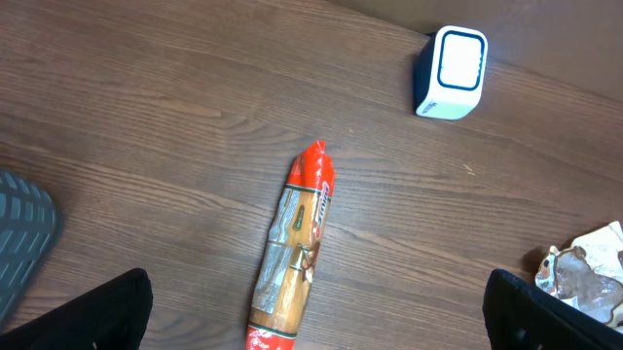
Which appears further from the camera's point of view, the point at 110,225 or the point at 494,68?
the point at 494,68

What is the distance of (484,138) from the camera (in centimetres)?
54.8

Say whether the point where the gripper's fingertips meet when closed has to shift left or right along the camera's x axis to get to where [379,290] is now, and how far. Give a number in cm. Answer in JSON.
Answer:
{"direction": "right", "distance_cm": 9.5}

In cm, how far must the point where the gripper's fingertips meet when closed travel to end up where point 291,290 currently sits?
30.6

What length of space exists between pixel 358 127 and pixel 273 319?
30.5 centimetres

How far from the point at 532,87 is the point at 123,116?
27.75 inches

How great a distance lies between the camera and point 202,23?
0.49 metres

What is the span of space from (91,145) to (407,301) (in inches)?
19.32

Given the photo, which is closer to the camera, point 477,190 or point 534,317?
point 534,317

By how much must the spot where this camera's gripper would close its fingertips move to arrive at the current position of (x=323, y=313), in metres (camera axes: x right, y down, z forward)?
(0.015, 0.155, 0.337)

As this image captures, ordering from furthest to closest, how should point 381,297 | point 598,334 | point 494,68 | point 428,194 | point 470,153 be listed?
point 494,68 → point 470,153 → point 428,194 → point 381,297 → point 598,334

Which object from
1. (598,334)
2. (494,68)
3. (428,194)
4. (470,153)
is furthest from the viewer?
(494,68)

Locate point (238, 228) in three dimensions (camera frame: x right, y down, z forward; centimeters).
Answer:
(-10.4, 7.3, 43.5)

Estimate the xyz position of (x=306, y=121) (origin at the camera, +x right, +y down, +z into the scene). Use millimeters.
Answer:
(-11, -85, 490)

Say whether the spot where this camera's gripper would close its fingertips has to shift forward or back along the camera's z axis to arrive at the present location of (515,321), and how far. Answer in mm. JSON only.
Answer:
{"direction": "back", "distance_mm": 22}

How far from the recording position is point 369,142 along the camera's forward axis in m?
0.50

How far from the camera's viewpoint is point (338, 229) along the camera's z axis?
0.46 m

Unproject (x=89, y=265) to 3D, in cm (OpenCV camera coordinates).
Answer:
(-28.1, 11.3, 39.1)

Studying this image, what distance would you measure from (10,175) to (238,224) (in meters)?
0.25

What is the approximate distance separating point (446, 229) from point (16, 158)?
60.8 centimetres

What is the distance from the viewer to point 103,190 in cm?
41.3

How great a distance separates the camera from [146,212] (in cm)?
41.7

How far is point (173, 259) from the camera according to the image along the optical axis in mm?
411

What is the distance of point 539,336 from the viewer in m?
0.07

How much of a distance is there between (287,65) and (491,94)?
1.219 ft

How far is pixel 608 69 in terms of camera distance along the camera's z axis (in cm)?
56.0

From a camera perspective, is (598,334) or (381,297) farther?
(381,297)
